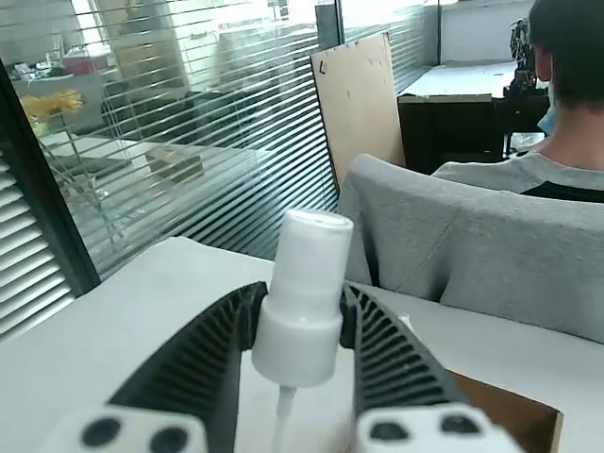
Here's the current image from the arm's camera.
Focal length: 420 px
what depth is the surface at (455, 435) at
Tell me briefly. Somewhere near 7.3 centimetres.
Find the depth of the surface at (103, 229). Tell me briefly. Its depth is about 82.4 centimetres.
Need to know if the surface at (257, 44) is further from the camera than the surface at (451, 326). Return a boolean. true
